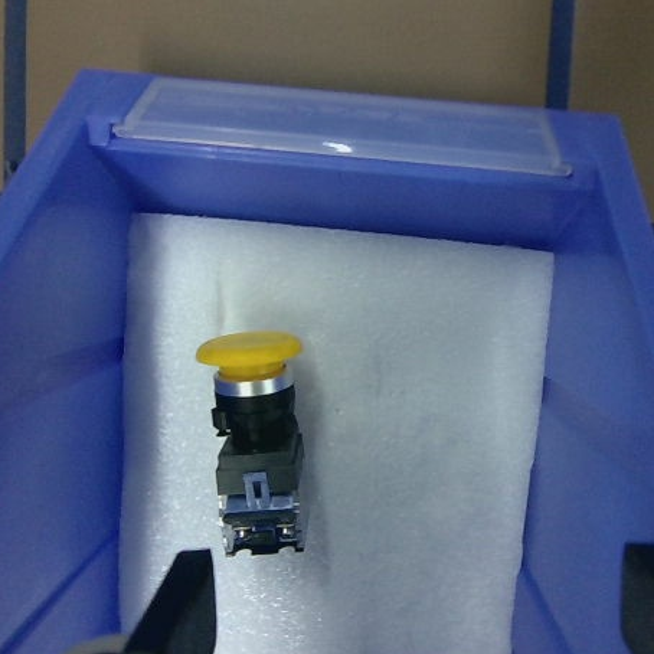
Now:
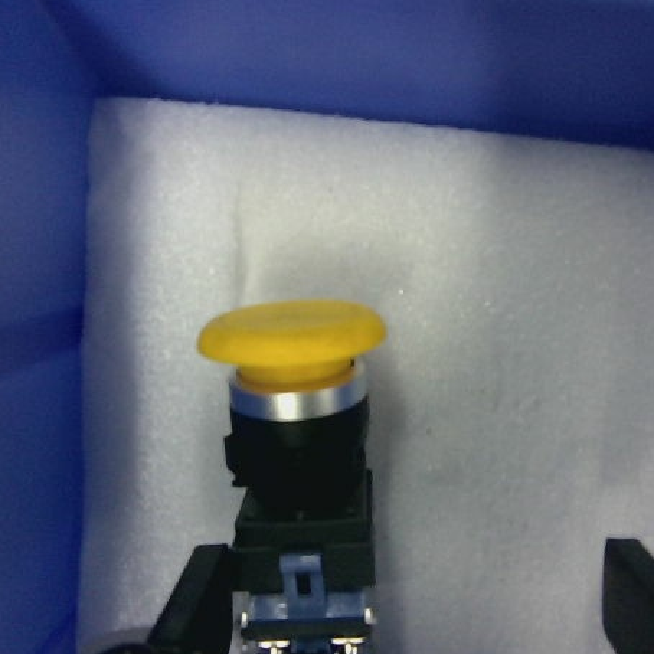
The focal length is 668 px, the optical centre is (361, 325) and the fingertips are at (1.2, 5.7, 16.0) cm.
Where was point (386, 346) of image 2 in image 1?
[308, 358]
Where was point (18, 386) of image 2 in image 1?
[89, 384]
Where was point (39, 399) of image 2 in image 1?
[100, 392]
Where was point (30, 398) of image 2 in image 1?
[95, 391]
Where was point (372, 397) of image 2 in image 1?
[298, 387]
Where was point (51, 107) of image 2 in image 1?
[109, 224]
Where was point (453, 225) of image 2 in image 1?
[347, 287]
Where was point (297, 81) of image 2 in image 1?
[252, 205]
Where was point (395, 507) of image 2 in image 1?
[318, 457]
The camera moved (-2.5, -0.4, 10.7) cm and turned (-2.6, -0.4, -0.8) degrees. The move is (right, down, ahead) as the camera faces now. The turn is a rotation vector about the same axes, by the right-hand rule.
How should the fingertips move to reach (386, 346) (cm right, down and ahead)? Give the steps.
In image 1: (308, 358)
Lens distortion: small
Corrected for the turn = (308, 358) rotated by (2.6, 0.4, 0.8) degrees = (313, 327)
Disparity in x = 313 - 386 = -73 px
Pixels from centre = 313 - 361 = -48 px
Depth = (focal length * move right - pixels from centre * move ahead) / disparity = (668 * (-2.5) - (-48) * 10.7) / (-73) = (-1670 - (-513.6)) / (-73) = -1156.4 / (-73) = 15.8 cm
Right of the camera = (x - centre x) * depth / focal length = (386 - 361) * 15.8 / 668 = 0.6 cm
Down from the camera = (y - centre y) * depth / focal length = (346 - 325) * 15.8 / 668 = 0.5 cm
Offset = (right, down, depth) - fingertips = (0.6, 0.5, 15.8) - (1.2, 5.7, 16.0) = (-0.6, -5.2, -0.2) cm
Would the fingertips close on that exact spot? no
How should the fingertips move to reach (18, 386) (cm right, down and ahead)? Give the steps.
In image 1: (89, 384)
Lens distortion: small
Corrected for the turn = (89, 384) rotated by (2.6, 0.4, 0.8) degrees = (95, 350)
Disparity in x = 95 - 18 = 77 px
Pixels from centre = 95 - 361 = -266 px
Depth = (focal length * move right - pixels from centre * move ahead) / disparity = (668 * (-2.5) - (-266) * 10.7) / 77 = (-1670 - (-2846.2)) / 77 = 1176.2 / 77 = 15.3 cm
Right of the camera = (x - centre x) * depth / focal length = (18 - 361) * 15.3 / 668 = -7.9 cm
Down from the camera = (y - centre y) * depth / focal length = (386 - 325) * 15.3 / 668 = 1.4 cm
Offset = (right, down, depth) - fingertips = (-7.9, 1.4, 15.3) - (1.2, 5.7, 16.0) = (-9.1, -4.3, -0.7) cm
Would the fingertips close on that exact spot? no
